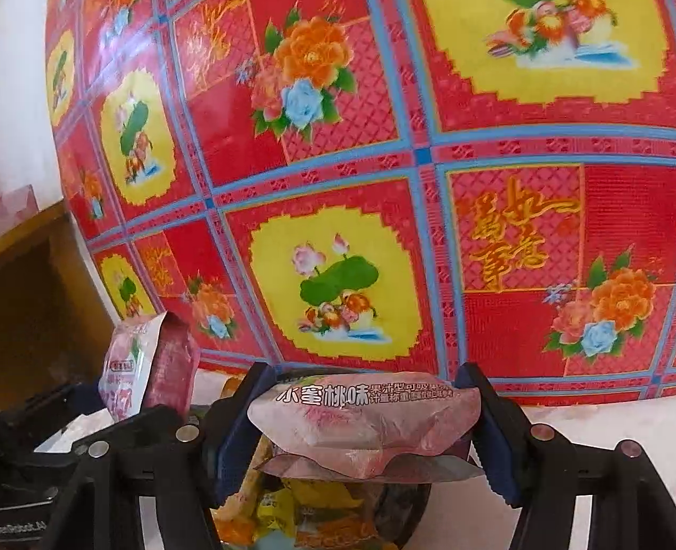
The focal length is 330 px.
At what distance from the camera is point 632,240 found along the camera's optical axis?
11.0 cm

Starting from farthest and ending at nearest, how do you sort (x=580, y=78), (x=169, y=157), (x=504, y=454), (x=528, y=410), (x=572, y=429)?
(x=169, y=157) → (x=528, y=410) → (x=572, y=429) → (x=580, y=78) → (x=504, y=454)

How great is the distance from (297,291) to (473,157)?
138mm

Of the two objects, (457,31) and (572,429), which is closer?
(457,31)

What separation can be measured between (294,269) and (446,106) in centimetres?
13.2

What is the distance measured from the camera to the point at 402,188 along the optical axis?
6.05 inches

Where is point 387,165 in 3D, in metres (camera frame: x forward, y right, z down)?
(0.151, 0.023, -0.053)

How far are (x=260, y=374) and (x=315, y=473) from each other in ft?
0.128

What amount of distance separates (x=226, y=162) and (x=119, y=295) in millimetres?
291

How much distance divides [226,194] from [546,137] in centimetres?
18.6

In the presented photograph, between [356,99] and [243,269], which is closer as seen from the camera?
[356,99]

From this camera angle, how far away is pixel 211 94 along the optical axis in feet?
0.555

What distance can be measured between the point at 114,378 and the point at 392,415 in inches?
5.68

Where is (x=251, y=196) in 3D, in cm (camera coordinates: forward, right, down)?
(19.5, -5.4, -4.8)

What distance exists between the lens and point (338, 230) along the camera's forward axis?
0.181m

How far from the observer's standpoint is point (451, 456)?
0.287 feet

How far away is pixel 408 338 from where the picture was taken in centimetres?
19.6

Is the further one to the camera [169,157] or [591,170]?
[169,157]

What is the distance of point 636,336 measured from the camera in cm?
12.7

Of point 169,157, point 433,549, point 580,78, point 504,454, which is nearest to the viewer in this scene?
point 504,454

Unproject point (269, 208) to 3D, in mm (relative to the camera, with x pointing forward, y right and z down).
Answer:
(193, -42, -40)

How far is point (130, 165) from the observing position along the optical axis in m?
0.232

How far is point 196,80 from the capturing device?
6.60 inches
